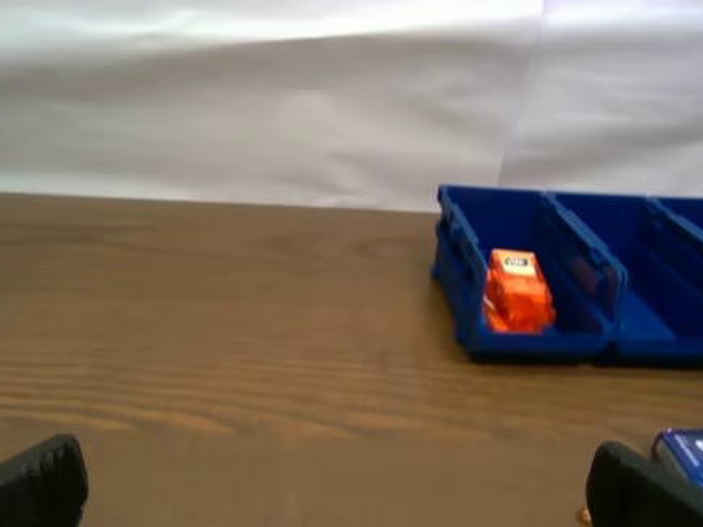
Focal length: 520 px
Q: Which one's closer to my fingers, the blue tray seen at (689, 279) or the orange pack seen at (518, 295)?
A: The orange pack
